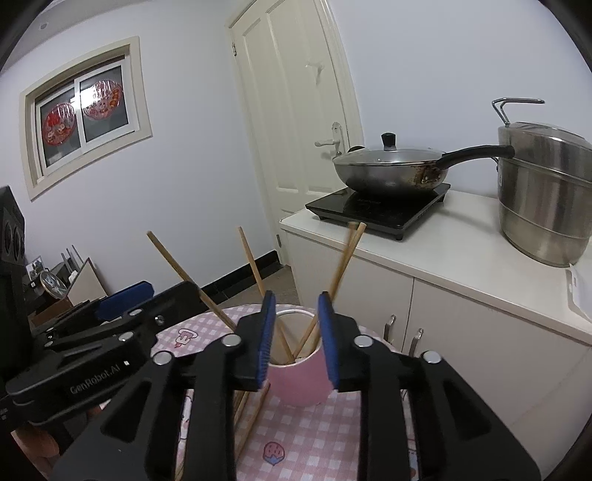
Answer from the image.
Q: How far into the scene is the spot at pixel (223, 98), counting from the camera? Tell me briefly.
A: The spot at pixel (223, 98) sits about 135 cm away.
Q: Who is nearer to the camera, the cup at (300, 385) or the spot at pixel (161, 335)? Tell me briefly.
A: Looks like the cup at (300, 385).
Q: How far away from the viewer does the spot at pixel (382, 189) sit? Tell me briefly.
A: The camera is 47 cm from the spot at pixel (382, 189).
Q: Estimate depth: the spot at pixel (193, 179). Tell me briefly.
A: It's roughly 140 cm from the lens.
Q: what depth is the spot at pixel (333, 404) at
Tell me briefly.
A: Maybe 23 cm.
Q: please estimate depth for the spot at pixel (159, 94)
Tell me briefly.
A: About 109 cm.
